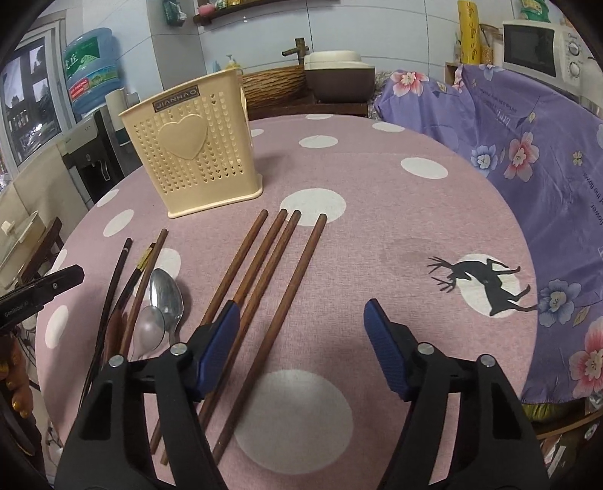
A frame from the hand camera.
sensor-to-point at column 476, row 235 distance (centimeters): 18
the point at column 416, row 323 depth value (centimeters): 14
camera depth of the point at column 130, row 135 (centimeters): 18
point-to-point distance the point at column 476, row 235–the point at column 446, row 128 (centimeters): 59
further back: the point at column 446, row 128 or the point at column 218, row 111: point at column 446, row 128
the point at column 339, row 88 depth (centimeters): 60
camera-to-point at column 471, row 173 distance (centimeters): 27
